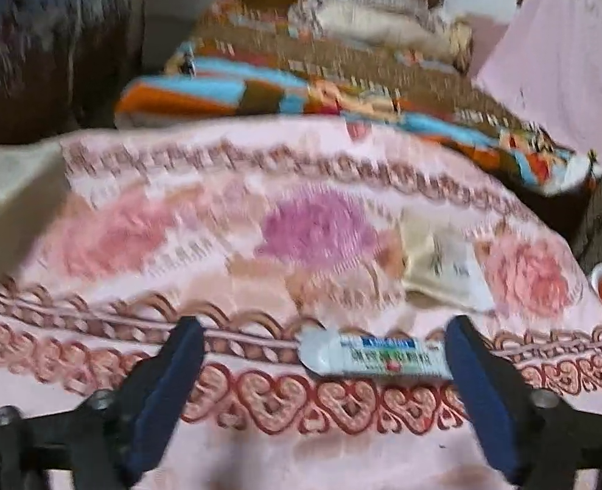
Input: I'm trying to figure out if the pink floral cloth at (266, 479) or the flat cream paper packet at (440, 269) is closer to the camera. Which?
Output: the pink floral cloth
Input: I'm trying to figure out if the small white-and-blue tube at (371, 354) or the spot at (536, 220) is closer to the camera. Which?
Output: the small white-and-blue tube at (371, 354)
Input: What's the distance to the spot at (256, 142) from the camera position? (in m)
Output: roughly 0.288 metres
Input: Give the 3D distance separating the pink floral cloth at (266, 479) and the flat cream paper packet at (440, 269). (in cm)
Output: roughly 15.3 centimetres
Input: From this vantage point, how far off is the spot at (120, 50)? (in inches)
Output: roughly 53.7 inches
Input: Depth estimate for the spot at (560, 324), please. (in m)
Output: roughly 0.201 metres
